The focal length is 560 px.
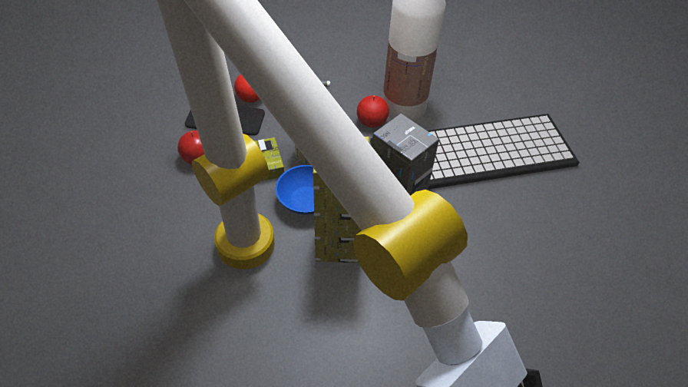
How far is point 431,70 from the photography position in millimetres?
1008

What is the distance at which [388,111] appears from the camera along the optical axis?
104.5 centimetres

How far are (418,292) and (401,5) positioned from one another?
0.575 metres

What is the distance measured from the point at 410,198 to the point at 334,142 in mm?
83

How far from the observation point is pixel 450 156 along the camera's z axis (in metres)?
1.004

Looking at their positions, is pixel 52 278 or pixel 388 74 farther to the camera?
pixel 388 74

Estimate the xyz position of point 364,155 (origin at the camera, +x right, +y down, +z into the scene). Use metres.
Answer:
(0.018, -0.033, 0.485)

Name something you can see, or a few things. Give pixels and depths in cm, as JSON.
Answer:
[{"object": "bowl", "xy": [296, 190], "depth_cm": 96.2}, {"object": "keyboard", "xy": [498, 150], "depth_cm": 101.5}]

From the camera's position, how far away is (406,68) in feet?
3.222

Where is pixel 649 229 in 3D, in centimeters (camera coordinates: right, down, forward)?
(51.1, 6.1, 93.3)

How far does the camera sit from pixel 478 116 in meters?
1.095

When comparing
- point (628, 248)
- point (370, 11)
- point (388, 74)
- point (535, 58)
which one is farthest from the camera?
point (370, 11)

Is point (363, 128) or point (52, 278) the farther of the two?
point (363, 128)

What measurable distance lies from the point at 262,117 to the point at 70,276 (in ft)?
1.427

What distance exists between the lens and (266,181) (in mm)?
978

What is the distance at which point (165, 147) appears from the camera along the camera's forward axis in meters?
1.022

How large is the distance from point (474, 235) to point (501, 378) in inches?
16.59

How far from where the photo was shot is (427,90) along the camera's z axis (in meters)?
1.040
